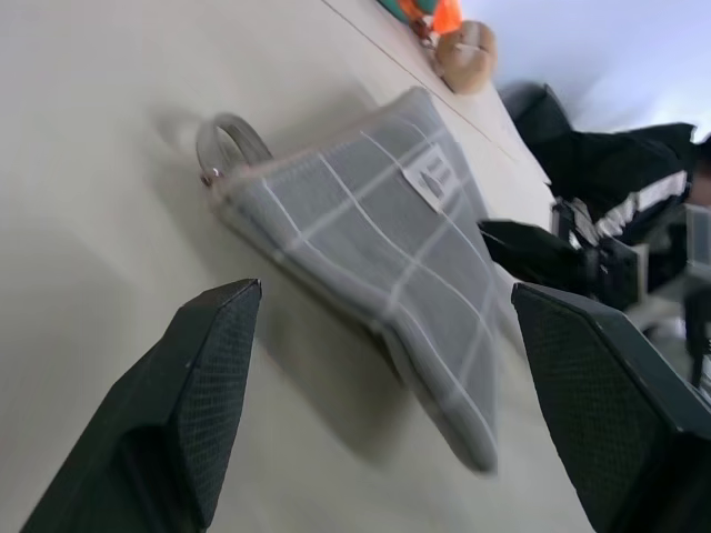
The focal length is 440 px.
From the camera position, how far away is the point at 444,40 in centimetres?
46.2

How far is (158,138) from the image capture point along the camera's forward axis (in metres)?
0.133

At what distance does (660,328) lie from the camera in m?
0.228

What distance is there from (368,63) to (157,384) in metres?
0.294

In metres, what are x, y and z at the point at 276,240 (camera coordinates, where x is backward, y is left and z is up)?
(-0.120, 0.021, 0.008)

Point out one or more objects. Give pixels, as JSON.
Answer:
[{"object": "metal ring", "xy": [230, 141]}]

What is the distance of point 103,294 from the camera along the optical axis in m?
0.100

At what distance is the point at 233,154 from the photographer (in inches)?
5.92

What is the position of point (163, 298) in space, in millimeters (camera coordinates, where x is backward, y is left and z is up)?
(-110, 47, -7)

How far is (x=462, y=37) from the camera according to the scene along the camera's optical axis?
45.9cm

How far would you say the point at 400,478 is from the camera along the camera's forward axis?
139mm

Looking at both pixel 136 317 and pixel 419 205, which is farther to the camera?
pixel 419 205

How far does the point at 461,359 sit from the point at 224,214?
8.9 cm

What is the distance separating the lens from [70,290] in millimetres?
95

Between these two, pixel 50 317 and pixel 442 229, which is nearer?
pixel 50 317

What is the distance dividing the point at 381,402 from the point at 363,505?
0.034 meters

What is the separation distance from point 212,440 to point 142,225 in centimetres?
6.8
